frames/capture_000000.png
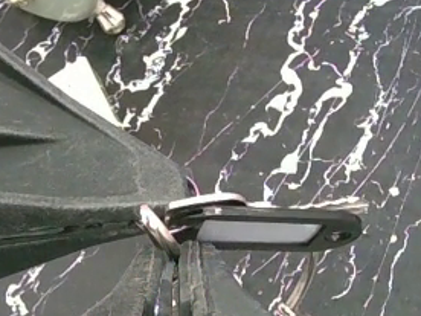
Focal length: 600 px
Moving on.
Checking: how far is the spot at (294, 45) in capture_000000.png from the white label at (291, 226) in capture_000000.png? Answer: Approximately 39.7 cm
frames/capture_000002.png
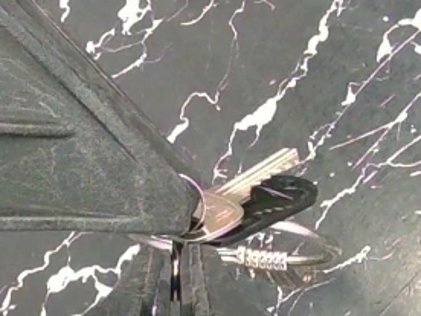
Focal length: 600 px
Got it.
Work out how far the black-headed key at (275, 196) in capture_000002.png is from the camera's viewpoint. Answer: Approximately 16.9 cm
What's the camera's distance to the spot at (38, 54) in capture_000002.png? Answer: Approximately 13.3 cm
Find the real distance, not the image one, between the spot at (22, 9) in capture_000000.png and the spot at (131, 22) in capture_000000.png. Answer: Approximately 15.5 cm
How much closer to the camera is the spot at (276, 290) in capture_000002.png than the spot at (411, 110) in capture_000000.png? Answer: 12.3 cm
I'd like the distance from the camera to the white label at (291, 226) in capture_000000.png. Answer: Approximately 14.9 cm
